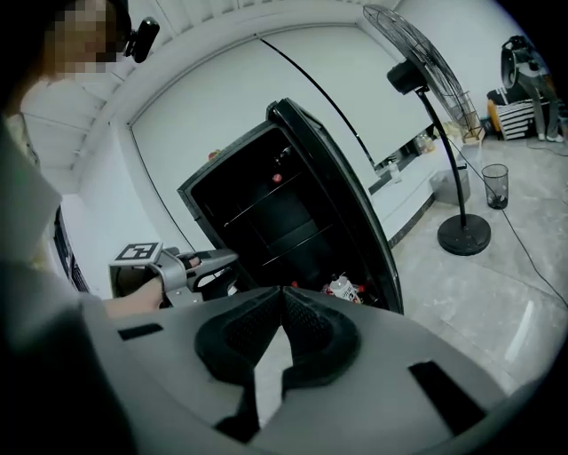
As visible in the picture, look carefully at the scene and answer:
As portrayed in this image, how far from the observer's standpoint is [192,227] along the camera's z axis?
3.258 ft

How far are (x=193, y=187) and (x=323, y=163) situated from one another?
1.174ft

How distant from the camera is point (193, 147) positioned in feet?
2.916

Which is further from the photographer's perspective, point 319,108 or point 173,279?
point 319,108

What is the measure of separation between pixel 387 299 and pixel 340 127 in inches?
48.51

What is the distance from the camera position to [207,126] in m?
0.868

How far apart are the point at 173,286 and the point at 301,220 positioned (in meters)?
0.606

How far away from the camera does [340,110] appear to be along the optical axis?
916 millimetres

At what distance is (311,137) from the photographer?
0.927 feet

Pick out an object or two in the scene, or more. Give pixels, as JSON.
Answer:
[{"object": "shelf", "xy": [260, 205]}]

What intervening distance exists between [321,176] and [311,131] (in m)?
0.116

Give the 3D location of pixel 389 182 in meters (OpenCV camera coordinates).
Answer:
(1.050, -0.409, 1.109)

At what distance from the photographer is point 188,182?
1.077 ft

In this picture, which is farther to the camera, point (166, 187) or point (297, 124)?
point (166, 187)

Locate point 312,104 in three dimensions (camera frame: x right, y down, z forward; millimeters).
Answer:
(243, -1004, 898)

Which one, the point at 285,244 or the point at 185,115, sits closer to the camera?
the point at 285,244

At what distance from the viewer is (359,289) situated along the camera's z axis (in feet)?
1.792

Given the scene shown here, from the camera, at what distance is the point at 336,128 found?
0.943m
